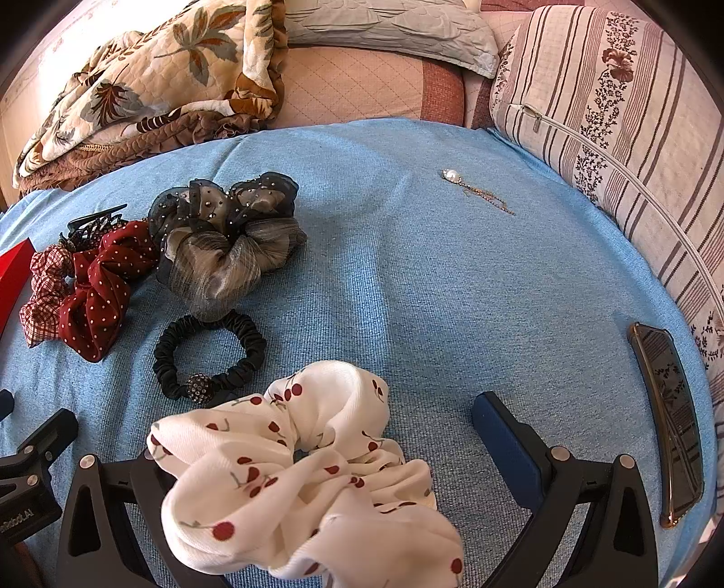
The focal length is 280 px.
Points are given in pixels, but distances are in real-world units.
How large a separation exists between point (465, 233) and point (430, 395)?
127 millimetres

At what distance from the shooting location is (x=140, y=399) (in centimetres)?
9.9

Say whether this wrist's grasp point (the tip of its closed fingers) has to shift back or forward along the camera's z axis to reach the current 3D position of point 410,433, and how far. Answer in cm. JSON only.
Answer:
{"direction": "back", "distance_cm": 2.9}

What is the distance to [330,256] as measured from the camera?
162 mm

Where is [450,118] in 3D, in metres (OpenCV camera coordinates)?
(0.176, -0.366, 0.410)

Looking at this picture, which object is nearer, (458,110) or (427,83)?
(427,83)

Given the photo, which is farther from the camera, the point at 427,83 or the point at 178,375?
the point at 427,83

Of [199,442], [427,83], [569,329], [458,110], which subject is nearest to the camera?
[199,442]

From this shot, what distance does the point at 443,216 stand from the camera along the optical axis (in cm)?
19.5

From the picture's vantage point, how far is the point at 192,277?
0.116 meters

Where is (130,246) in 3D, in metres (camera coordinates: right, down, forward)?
(-0.131, -0.038, 0.118)

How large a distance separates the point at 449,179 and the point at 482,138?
0.813 ft

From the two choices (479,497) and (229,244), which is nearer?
(479,497)

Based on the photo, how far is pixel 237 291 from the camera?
0.406 ft

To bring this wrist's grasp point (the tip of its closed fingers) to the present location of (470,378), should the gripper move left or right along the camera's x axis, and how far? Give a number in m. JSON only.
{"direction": "right", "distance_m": 0.050}

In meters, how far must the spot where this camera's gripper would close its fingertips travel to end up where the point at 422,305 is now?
0.053

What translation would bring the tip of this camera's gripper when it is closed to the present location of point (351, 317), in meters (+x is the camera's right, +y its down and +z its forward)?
(-0.004, -0.034, 0.006)

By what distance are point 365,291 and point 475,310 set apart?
60 mm

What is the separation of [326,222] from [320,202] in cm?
2.9

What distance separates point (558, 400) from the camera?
107mm

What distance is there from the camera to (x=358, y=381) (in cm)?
7.8

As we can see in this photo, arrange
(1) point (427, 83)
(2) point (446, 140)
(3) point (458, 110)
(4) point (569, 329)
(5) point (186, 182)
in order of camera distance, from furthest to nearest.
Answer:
(3) point (458, 110) → (1) point (427, 83) → (2) point (446, 140) → (5) point (186, 182) → (4) point (569, 329)

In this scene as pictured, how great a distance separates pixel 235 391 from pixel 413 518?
88 mm

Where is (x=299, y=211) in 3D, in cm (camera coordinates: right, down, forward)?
(-4.2, -7.3, 19.1)

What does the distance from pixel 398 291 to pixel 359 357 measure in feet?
0.146

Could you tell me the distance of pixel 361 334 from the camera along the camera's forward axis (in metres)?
0.129

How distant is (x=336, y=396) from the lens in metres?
0.079
